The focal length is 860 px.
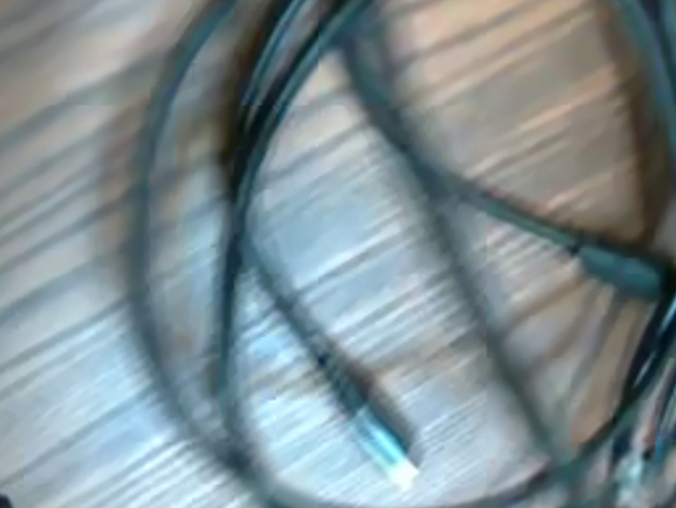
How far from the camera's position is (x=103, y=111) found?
15.5cm

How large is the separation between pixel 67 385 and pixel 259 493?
5.9cm

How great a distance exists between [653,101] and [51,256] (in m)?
0.142

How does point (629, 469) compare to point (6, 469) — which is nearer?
point (6, 469)

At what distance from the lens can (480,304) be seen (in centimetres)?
21.1

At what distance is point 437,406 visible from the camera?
0.726 ft

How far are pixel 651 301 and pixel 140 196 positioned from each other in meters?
0.143

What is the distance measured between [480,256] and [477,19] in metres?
0.057

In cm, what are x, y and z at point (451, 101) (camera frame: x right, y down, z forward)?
(2.4, -3.3, 18.3)

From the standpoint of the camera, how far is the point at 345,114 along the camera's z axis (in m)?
0.174

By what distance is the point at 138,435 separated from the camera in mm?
189

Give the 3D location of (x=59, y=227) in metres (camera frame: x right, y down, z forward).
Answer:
(-0.053, -0.005, 0.161)

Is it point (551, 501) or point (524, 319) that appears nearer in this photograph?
point (524, 319)

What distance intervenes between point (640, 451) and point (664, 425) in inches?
0.44

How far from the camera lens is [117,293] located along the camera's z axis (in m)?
0.172

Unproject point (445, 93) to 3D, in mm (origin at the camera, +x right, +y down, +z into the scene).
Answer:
(23, -34, 181)

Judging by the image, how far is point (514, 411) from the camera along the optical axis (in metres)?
0.233

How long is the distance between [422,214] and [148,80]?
69 mm

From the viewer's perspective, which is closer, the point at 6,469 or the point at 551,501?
the point at 6,469

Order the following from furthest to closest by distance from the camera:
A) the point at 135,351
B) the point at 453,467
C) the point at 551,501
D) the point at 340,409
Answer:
1. the point at 551,501
2. the point at 453,467
3. the point at 340,409
4. the point at 135,351

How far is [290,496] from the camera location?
0.215 meters

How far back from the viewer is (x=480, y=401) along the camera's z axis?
22.6 cm

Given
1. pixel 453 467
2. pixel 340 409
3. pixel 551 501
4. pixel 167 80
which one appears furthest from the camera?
pixel 551 501
